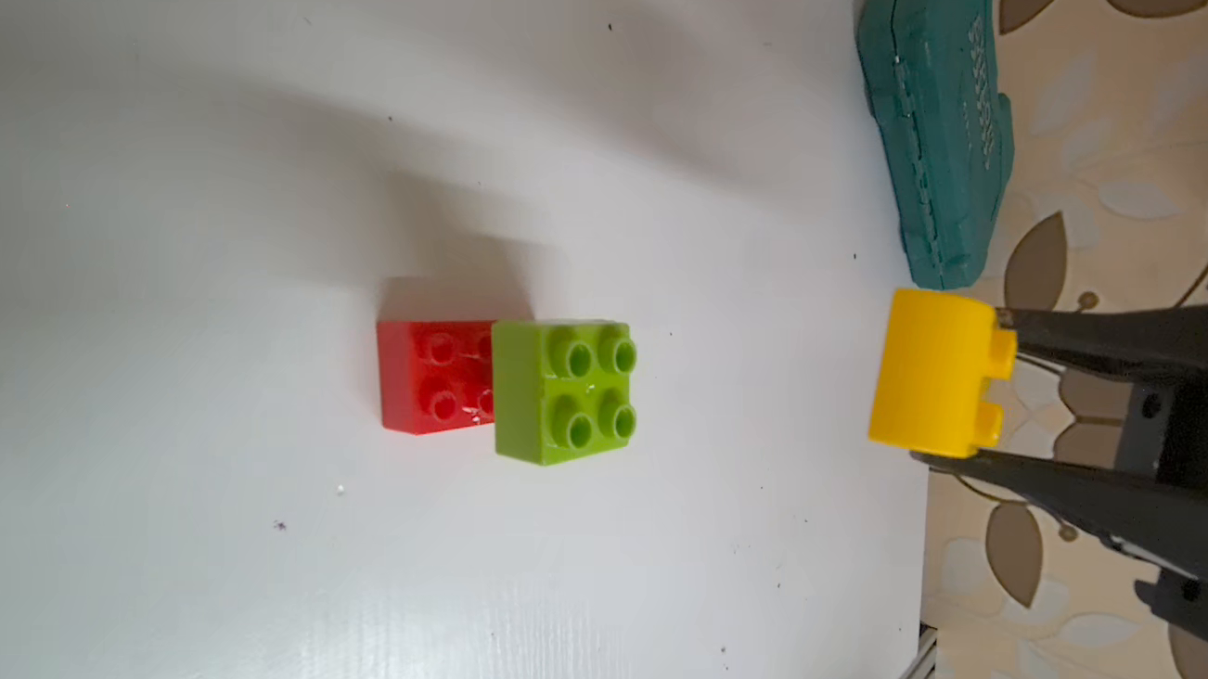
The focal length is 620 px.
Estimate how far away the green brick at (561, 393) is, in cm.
16.5
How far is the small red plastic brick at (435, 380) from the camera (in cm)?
17.6
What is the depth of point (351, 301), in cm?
18.6
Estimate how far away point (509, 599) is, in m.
0.241
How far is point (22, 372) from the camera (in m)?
0.133
